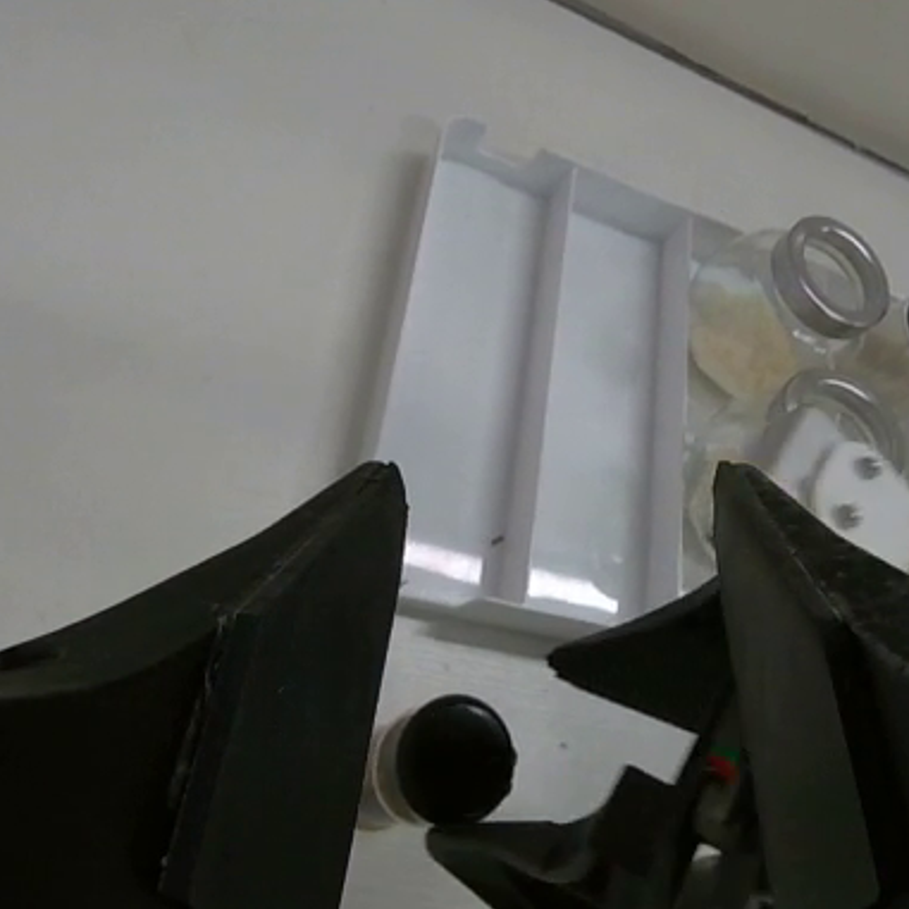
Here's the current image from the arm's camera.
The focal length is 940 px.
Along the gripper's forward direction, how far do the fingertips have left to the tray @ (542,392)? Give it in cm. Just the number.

22.0

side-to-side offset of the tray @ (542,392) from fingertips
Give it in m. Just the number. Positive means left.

0.020

